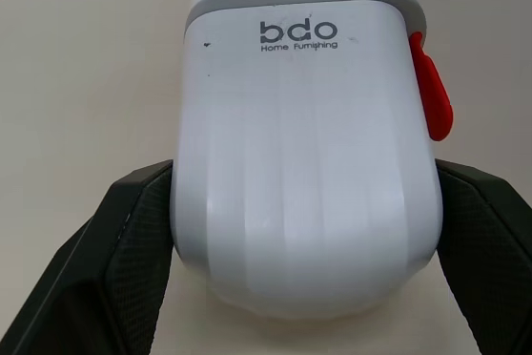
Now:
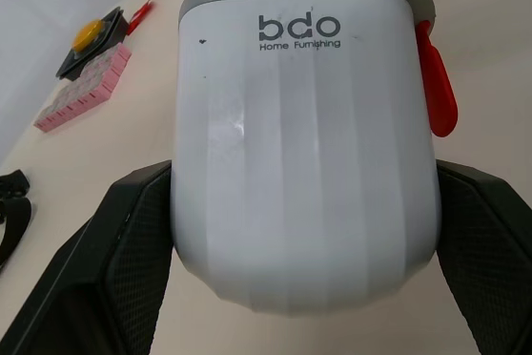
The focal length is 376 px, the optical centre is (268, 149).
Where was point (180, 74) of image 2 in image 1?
moved
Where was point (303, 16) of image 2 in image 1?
moved
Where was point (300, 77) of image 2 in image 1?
moved
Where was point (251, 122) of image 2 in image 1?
moved
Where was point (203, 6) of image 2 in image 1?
moved
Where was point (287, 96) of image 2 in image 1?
moved
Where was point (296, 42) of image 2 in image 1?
moved
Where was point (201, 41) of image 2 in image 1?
moved
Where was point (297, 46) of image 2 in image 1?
moved
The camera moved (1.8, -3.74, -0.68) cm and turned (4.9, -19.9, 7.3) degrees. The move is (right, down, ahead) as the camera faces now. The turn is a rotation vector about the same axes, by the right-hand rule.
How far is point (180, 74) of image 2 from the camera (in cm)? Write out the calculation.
In image 1: it moved, so can't triangulate
Estimated depth ≈ 9.3 cm
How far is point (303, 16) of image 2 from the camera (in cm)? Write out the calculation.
In image 1: it moved, so can't triangulate
Estimated depth ≈ 8.8 cm
